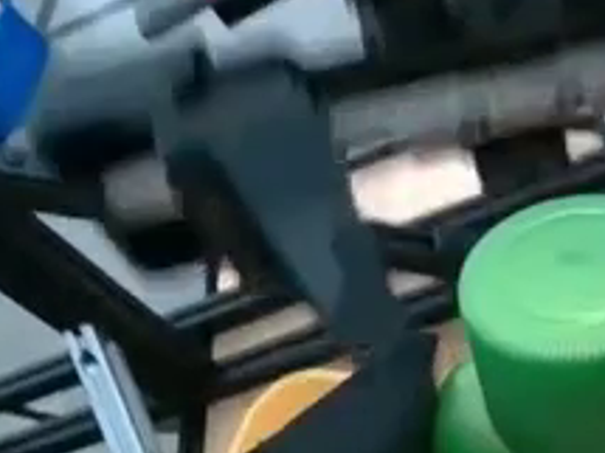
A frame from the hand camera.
Find any cap and give the pixel. (578, 296)
How far is point (71, 88) from me, looking through this camera? No need to be exact. Approx. 18 centimetres.
